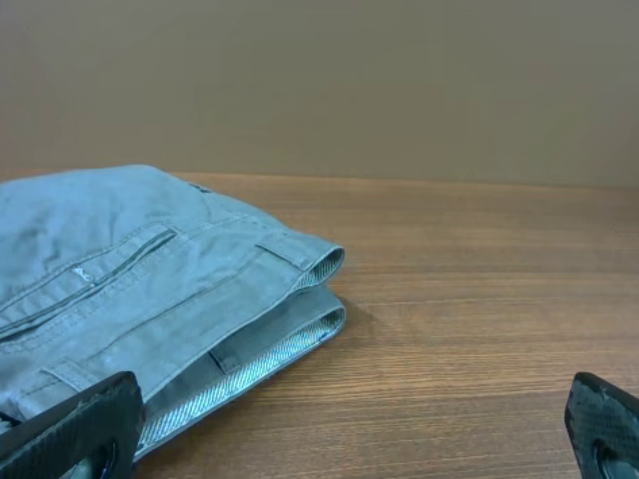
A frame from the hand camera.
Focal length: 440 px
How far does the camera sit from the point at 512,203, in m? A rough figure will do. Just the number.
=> 0.59
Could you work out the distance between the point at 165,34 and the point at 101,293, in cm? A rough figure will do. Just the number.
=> 36
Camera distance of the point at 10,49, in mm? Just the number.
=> 529
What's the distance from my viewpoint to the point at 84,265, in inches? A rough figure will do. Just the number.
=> 12
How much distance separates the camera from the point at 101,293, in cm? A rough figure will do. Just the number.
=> 29
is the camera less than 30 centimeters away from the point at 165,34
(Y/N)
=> N.
